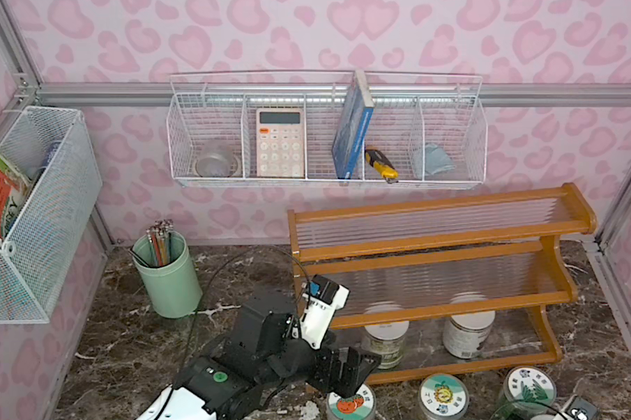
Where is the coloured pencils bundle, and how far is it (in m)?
(160, 232), 1.008 m
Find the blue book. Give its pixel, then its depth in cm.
(356, 118), 87.3 cm
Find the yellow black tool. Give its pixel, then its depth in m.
(382, 166), 0.948 m
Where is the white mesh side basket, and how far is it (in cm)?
(18, 278), 73.8 cm
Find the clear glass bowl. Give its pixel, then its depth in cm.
(214, 164), 97.2 cm
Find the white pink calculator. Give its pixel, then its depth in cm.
(282, 150), 96.1 cm
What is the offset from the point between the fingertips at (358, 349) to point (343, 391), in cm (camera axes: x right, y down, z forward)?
-2.4, 4.4, -8.8
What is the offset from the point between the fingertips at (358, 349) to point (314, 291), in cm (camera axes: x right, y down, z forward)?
-6.1, -8.7, -9.5
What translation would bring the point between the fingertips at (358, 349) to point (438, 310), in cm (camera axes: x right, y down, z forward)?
14.6, -5.1, 12.9
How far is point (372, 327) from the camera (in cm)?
93.1
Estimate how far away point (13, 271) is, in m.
0.728
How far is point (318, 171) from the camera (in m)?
1.009
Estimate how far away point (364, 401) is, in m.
0.875
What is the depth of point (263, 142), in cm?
96.2
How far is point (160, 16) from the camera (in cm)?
88.5
